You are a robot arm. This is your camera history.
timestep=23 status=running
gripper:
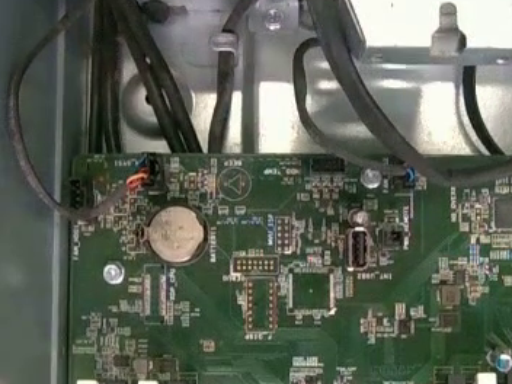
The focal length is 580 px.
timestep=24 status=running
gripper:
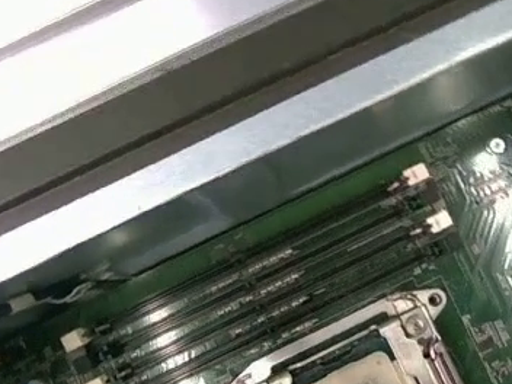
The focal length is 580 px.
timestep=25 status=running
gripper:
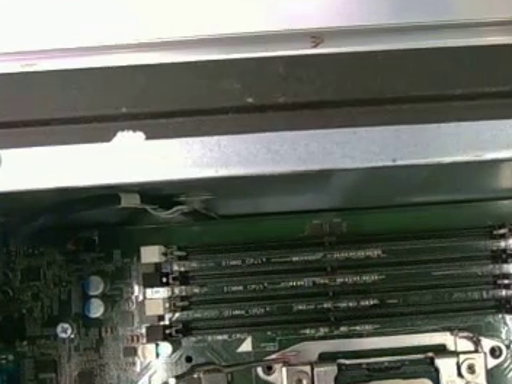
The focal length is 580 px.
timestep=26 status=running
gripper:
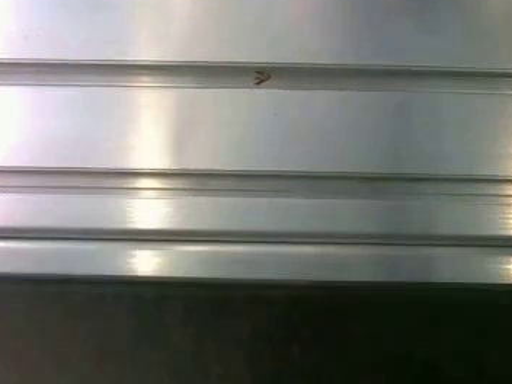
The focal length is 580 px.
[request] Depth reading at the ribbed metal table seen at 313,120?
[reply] 21.0 cm
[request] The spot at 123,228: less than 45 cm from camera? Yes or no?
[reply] Yes
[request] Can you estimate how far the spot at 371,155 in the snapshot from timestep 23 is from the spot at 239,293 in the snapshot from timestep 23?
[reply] 7.1 cm
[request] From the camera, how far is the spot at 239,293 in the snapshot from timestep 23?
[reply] 21.0 cm
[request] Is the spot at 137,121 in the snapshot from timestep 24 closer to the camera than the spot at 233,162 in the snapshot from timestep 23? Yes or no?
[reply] Yes
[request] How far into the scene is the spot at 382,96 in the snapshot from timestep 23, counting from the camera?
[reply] 22.9 cm
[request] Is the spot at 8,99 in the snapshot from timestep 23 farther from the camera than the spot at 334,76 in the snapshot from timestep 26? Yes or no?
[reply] No
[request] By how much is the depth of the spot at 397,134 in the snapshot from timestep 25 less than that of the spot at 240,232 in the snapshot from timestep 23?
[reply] 12.2 cm
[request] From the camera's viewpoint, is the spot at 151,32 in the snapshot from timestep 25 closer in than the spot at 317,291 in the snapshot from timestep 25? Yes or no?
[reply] No
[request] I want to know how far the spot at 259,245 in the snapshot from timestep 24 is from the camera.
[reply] 23.8 cm
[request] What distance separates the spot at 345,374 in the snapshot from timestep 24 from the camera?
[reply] 22.1 cm
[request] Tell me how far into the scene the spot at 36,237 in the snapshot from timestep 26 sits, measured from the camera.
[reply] 20.7 cm
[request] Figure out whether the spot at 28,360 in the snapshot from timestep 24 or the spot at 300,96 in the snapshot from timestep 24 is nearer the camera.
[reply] The spot at 300,96 in the snapshot from timestep 24
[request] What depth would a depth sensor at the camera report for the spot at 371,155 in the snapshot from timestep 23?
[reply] 21.6 cm
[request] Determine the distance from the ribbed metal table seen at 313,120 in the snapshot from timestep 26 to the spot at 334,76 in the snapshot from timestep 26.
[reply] 1.8 cm
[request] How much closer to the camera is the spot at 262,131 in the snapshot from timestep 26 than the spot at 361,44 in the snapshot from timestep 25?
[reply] 6.1 cm
